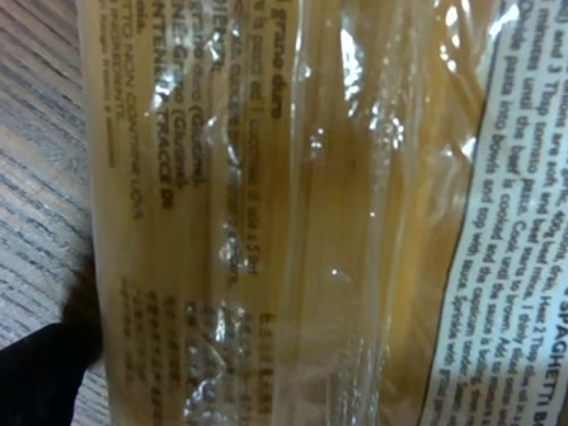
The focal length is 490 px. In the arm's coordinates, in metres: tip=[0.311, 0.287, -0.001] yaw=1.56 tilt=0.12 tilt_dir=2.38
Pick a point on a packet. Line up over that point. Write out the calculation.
Packet: pixel (334, 129)
Where the gripper would land: (313, 351)
Gap right in the image ~ 0.001 m
Gap up in the image ~ 0.049 m
Image right, in the arm's axes = (cos(yaw), sin(yaw)) = (cos(1.56), sin(1.56)) = (0.011, 1.000)
Image up, in the arm's axes = (-sin(yaw), cos(yaw)) = (-1.000, 0.011)
Move = gap right * image right + gap up * image up = 0.001 * (0.011, 1.000) + 0.049 * (-1.000, 0.011) = (-0.049, 0.002) m
Target = tip + move = (0.311, 0.287) + (-0.049, 0.002) = (0.262, 0.289) m
Distance to move = sqrt((-0.049)**2 + 0.002**2) = 0.049 m
Lined up already (within 0.02 m)? 0.049 >= 0.02, so no
